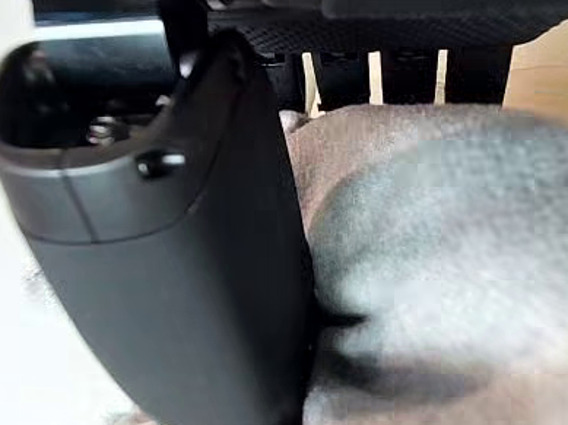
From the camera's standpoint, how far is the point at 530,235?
67mm

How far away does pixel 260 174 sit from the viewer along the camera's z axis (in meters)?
0.07

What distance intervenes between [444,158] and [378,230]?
0.058ft

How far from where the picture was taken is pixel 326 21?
0.07 metres

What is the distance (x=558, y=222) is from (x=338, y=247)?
38mm

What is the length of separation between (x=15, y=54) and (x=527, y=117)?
0.272ft

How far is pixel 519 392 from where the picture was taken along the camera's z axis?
61 mm

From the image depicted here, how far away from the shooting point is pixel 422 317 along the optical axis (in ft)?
0.24

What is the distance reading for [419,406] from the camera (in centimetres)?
6.9

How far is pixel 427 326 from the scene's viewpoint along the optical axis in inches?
2.83

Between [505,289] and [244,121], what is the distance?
48 millimetres

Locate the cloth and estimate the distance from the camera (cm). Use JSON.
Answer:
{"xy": [538, 295], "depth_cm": 6.4}

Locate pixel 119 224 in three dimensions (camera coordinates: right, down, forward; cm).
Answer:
(-1.9, 0.1, 5.7)

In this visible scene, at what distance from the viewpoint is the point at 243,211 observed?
0.06m

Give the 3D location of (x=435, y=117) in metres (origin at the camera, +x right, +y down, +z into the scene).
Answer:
(0.029, -0.018, 0.080)
